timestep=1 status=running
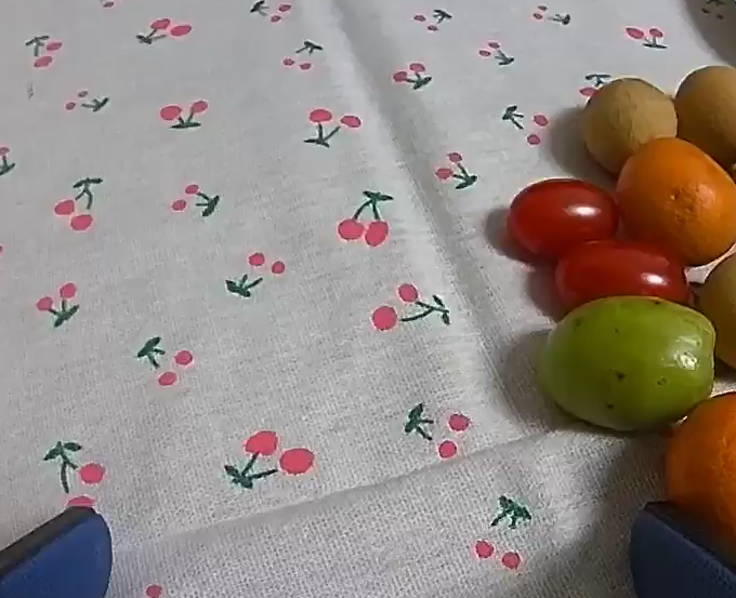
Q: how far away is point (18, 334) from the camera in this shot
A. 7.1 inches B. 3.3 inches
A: A
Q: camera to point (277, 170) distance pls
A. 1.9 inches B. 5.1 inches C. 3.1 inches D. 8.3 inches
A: D
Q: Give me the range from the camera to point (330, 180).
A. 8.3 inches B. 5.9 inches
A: A
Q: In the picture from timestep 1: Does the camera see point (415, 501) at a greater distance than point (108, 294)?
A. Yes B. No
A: B
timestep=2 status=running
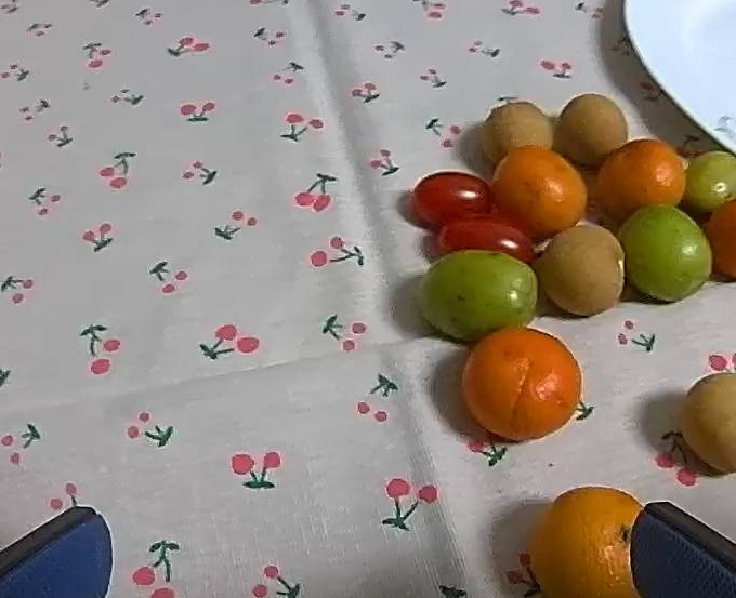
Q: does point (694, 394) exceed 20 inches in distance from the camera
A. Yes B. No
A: B
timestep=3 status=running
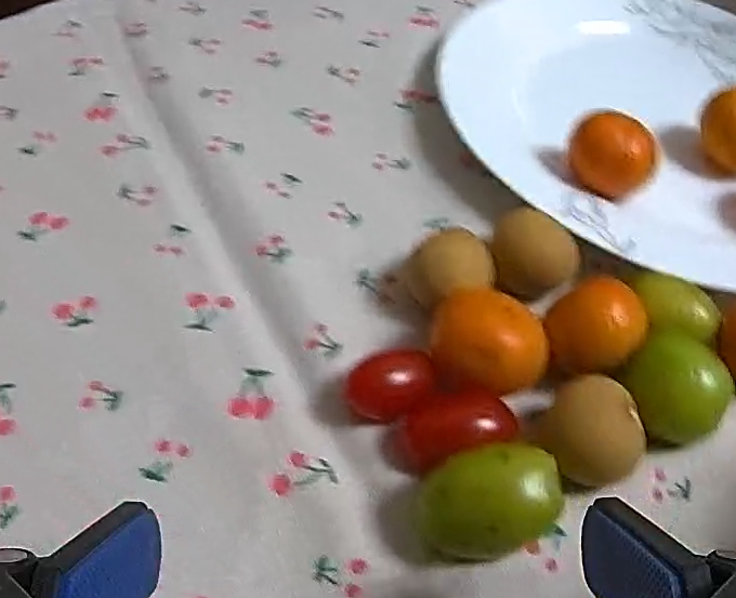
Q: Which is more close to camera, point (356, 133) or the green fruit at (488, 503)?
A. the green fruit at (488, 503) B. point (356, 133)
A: A
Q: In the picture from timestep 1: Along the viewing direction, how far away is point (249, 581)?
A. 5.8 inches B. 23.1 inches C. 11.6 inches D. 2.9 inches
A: A
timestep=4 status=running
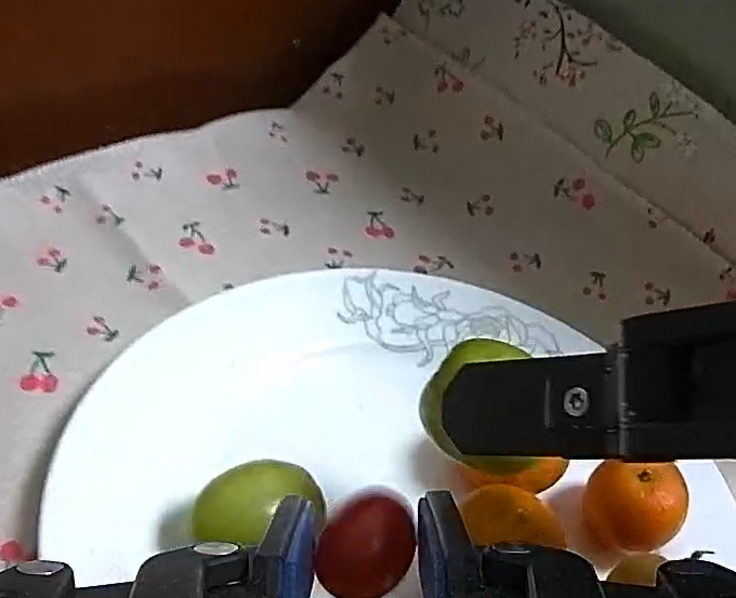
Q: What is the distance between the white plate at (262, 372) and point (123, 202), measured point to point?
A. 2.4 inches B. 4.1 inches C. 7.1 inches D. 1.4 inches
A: B
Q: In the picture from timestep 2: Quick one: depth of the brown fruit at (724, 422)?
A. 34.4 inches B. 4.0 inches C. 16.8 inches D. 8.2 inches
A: D
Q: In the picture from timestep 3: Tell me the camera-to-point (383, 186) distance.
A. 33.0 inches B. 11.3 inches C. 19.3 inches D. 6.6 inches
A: B
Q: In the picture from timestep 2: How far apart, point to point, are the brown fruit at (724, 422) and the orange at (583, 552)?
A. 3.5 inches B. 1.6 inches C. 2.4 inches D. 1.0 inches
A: C
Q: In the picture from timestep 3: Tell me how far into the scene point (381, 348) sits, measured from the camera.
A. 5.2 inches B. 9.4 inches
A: B
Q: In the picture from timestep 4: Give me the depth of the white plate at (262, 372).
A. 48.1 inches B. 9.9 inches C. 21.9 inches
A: B
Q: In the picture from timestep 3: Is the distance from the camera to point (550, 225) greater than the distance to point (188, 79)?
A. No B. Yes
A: A
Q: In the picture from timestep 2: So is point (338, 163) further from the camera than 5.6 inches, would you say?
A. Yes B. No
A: A
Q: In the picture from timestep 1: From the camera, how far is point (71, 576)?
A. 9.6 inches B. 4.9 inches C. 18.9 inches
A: B
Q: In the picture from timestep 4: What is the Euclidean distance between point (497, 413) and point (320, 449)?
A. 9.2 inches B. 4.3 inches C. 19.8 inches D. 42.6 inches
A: B
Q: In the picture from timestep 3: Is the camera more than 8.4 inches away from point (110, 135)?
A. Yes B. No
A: A
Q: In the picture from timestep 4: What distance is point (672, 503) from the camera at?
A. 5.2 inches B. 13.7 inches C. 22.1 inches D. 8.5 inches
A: D
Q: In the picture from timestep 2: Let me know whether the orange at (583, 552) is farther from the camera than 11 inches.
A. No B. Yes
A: A
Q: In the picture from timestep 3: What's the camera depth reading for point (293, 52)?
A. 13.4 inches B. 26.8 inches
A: A
